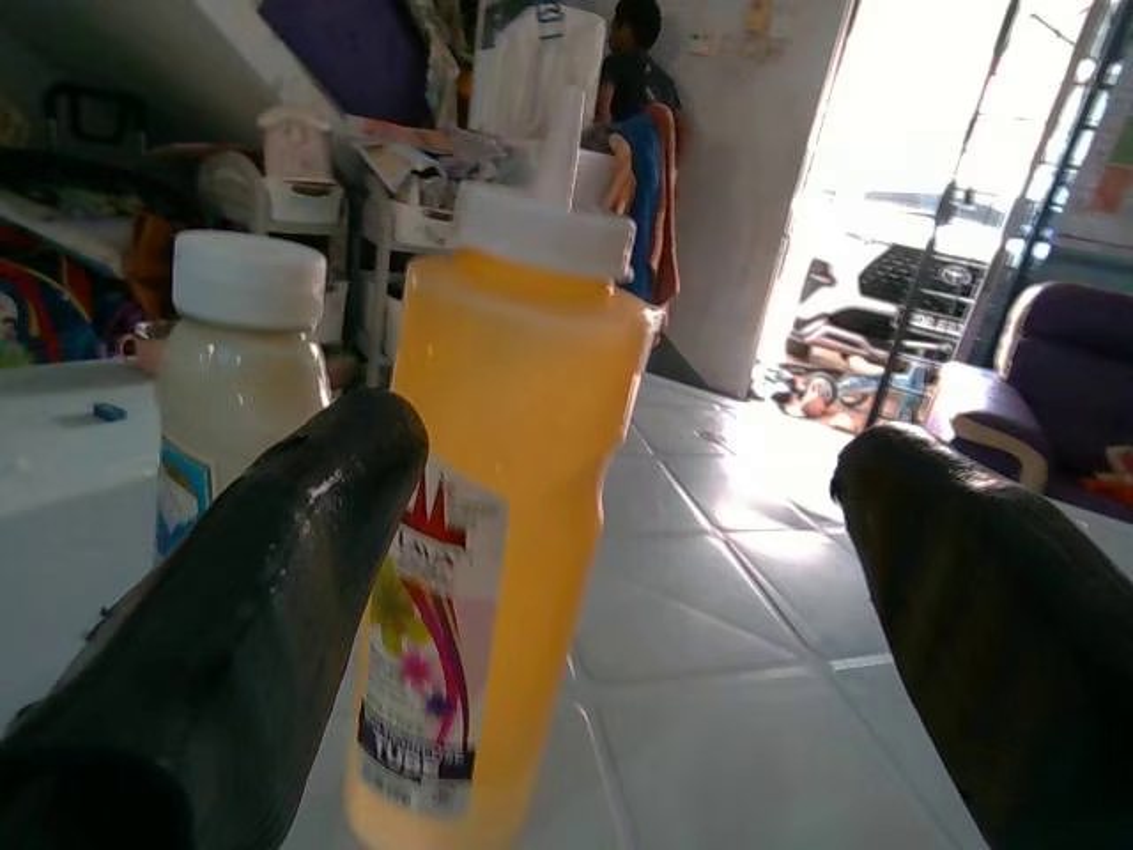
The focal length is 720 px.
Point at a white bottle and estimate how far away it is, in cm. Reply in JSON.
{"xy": [241, 376], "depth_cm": 19.5}
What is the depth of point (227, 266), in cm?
19.4
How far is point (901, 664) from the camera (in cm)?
8.6
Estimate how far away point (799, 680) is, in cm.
29.1
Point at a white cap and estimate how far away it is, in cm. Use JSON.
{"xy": [234, 278], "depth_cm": 19.4}
